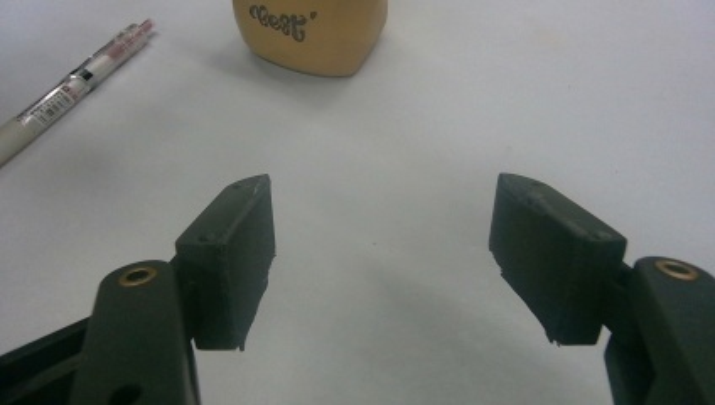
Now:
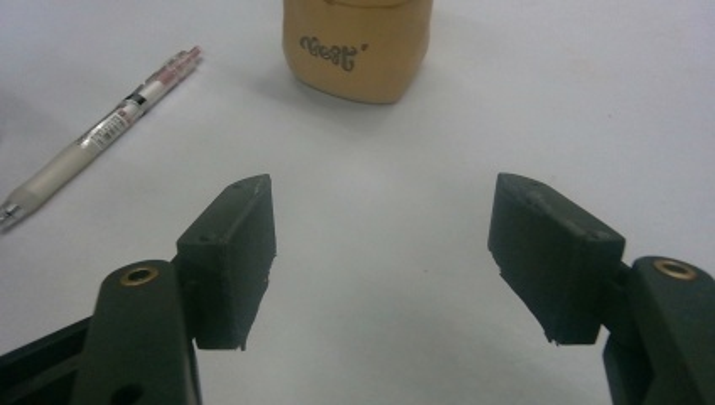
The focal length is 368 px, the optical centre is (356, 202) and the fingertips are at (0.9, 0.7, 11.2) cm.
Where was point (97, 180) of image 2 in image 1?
[40, 158]
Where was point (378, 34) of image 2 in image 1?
[326, 1]
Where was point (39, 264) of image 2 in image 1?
out of view
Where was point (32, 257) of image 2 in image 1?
out of view
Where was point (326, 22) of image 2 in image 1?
out of view
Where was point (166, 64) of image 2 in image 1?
[115, 38]
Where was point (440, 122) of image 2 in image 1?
[398, 94]
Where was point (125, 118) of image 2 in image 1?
[70, 94]
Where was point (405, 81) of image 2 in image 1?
[363, 53]
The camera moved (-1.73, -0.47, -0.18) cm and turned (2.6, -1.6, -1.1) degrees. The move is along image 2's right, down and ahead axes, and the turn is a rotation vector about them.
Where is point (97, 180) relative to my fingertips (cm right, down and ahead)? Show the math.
In image 1: (40, 158)
Lens distortion: small
With the camera's turn undone = (40, 158) rotated by (-2.6, 1.6, 1.1) degrees = (60, 170)
Parallax in x = 60 - 97 = -37 px
Pixels from centre = 60 - 356 = -296 px
Depth = (focal length * move right - pixels from centre * move ahead) / parallax = (368 * (-1.73) - (-296) * (-0.18)) / (-37) = (-636.64 - 53.28) / (-37) = -689.92 / (-37) = 18.6 cm
Right of the camera ~ -13.3 cm
Down from the camera ~ -1.1 cm
Offset = (right, down, depth) - fingertips = (-13.3, -1.1, 18.6) - (0.9, 0.7, 11.2) = (-14.2, -1.8, 7.4) cm
Between the fingers? no
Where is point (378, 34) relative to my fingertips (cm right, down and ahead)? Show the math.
In image 1: (326, 1)
Lens distortion: small
With the camera's turn undone = (326, 1) rotated by (-2.6, 1.6, 1.1) degrees = (341, 22)
Parallax in x = 341 - 378 = -37 px
Pixels from centre = 341 - 356 = -15 px
Depth = (focal length * move right - pixels from centre * move ahead) / parallax = (368 * (-1.73) - (-15) * (-0.18)) / (-37) = (-636.64 - 2.7) / (-37) = -639.34 / (-37) = 17.3 cm
Right of the camera = (x - centre x) * depth / focal length = (378 - 356) * 17.3 / 368 = 1.0 cm
Down from the camera = (y - centre y) * depth / focal length = (34 - 202) * 17.3 / 368 = -7.9 cm
Offset = (right, down, depth) - fingertips = (1.0, -7.9, 17.3) - (0.9, 0.7, 11.2) = (0.1, -8.6, 6.1) cm
Between the fingers? no
